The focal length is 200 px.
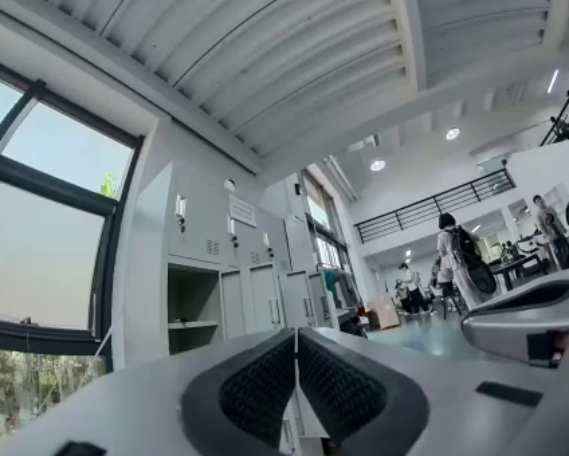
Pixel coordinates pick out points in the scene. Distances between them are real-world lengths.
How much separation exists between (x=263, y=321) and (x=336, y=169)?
18.713ft

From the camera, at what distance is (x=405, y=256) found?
617.9 cm

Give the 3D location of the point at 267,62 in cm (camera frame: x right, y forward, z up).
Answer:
(-14.2, 133.0, 129.6)

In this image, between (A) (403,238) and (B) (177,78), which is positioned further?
(A) (403,238)

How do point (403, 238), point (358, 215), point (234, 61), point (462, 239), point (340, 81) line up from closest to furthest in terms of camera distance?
point (234, 61), point (340, 81), point (462, 239), point (403, 238), point (358, 215)

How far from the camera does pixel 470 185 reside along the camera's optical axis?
499.0cm

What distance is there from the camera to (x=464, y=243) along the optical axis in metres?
2.094

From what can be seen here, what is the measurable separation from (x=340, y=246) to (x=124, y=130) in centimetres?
536.0

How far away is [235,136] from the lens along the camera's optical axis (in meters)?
1.966

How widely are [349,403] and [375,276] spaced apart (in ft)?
23.619

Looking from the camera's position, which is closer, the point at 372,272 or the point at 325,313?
the point at 325,313

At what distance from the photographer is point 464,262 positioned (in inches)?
79.52

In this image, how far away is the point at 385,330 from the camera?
3.681 meters

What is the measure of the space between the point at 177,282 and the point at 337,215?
6017mm

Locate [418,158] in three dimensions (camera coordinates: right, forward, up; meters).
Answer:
(4.568, 5.990, 2.408)

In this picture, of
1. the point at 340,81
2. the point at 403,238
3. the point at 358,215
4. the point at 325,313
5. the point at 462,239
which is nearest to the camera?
the point at 325,313

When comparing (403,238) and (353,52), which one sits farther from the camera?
(403,238)

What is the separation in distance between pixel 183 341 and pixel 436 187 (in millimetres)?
7403

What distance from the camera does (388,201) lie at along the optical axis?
6.222 metres

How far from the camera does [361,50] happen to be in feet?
4.156

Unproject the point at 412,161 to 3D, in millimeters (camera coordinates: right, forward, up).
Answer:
(4386, 6067, 2314)

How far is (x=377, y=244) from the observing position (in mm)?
6273

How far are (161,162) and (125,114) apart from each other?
0.521m
